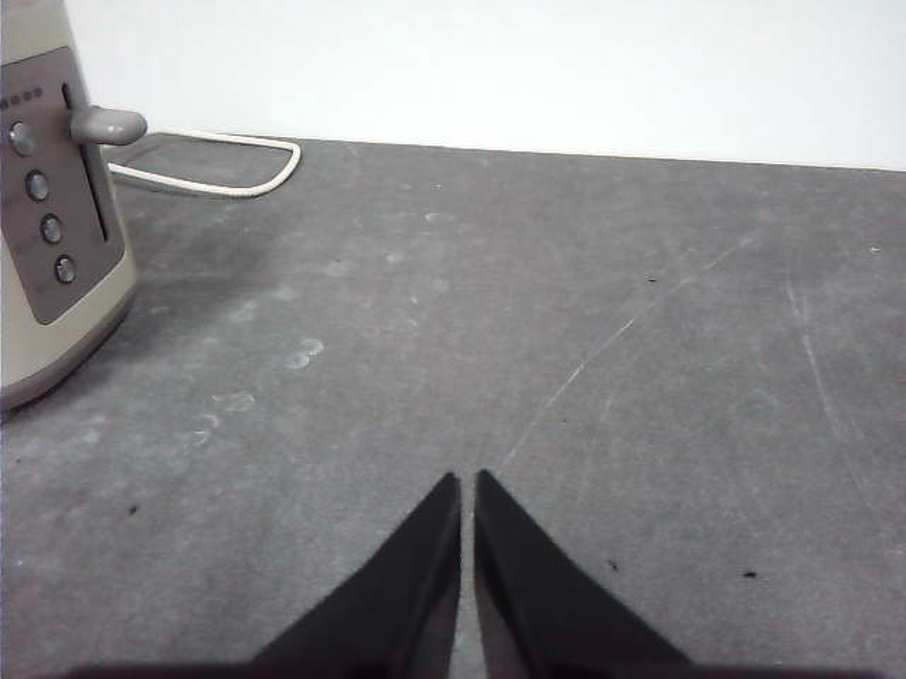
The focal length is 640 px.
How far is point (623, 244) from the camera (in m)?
0.512
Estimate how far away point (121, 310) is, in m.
0.365
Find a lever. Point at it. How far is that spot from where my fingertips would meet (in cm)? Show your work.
Where the fingertips would meet: pixel (469, 490), depth: about 12.3 cm
Lever: pixel (105, 125), depth: about 30.6 cm
Forward = object depth - fingertip depth = 30.6 - 12.3 = 18.3 cm
Right of the fingertips: about -17.2 cm
Down from the fingertips: about -13.1 cm
Distance = sqrt(forward^2 + right^2 + down^2) = sqrt(18.3^2 + (-17.2)^2 + (-13.1)^2) = 28.3 cm
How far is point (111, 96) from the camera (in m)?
0.717
